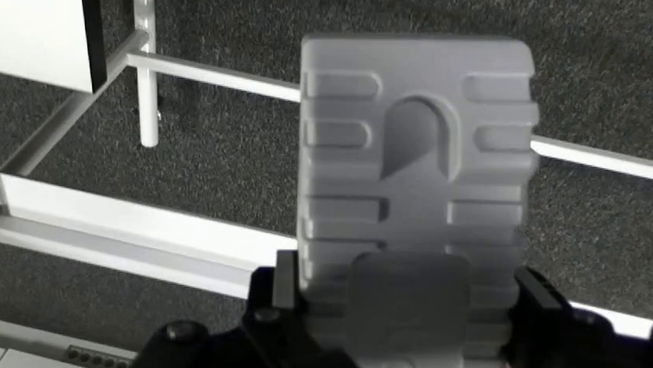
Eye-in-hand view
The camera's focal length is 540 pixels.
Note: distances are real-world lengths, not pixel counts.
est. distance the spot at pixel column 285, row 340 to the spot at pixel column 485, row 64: 8 centimetres.
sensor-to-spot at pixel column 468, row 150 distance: 13 centimetres.
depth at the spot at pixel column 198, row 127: 133 centimetres.
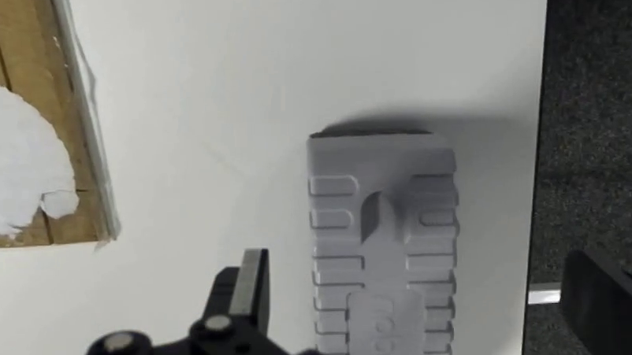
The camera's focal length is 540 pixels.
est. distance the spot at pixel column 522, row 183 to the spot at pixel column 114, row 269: 19 centimetres.
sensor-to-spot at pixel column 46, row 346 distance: 28 centimetres.
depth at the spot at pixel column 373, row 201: 19 centimetres.
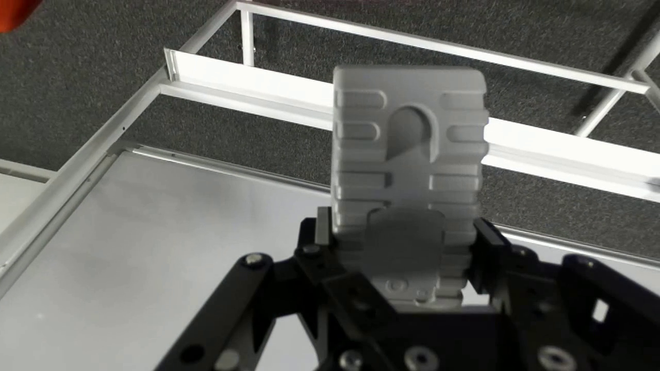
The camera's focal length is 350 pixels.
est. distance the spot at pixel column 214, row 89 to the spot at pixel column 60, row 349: 52 centimetres.
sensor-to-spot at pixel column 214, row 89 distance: 75 centimetres.
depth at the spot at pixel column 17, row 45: 162 centimetres.
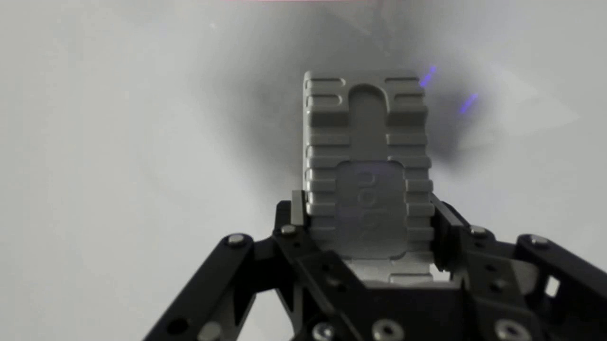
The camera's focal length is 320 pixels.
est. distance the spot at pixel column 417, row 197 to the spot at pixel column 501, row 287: 6 centimetres.
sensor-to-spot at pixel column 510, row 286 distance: 9 centimetres.
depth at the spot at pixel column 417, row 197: 14 centimetres.
